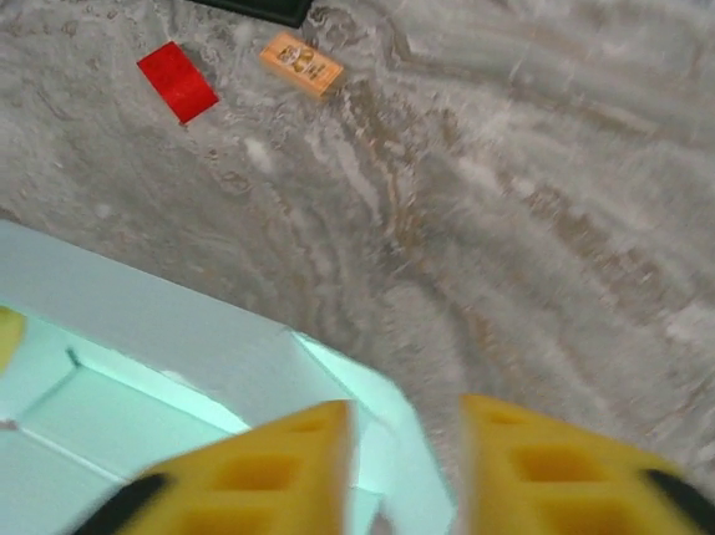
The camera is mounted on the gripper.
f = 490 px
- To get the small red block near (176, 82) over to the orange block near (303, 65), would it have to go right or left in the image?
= right
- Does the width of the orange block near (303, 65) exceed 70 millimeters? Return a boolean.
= false
